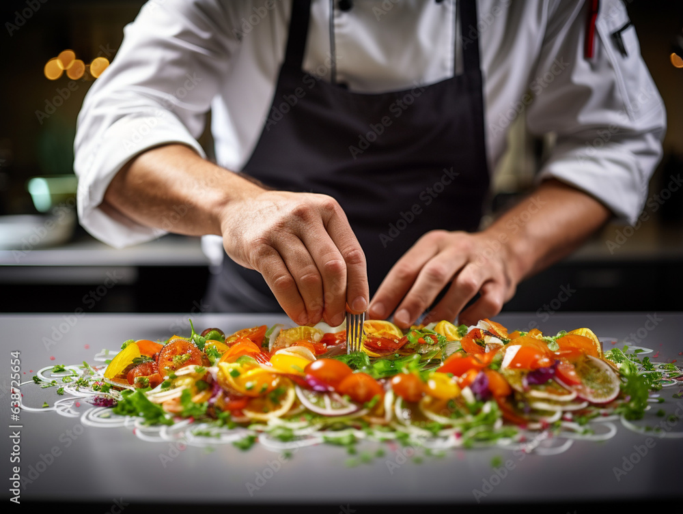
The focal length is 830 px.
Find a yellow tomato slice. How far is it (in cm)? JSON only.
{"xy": [289, 363], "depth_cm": 68.8}
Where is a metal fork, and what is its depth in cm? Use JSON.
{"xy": [354, 331], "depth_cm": 77.8}
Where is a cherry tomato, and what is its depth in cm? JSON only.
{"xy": [360, 387], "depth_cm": 64.2}
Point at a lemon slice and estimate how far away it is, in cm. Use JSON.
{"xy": [272, 403], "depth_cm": 64.8}
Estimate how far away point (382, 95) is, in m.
1.028
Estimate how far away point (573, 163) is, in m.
1.050
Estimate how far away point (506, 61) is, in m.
1.052
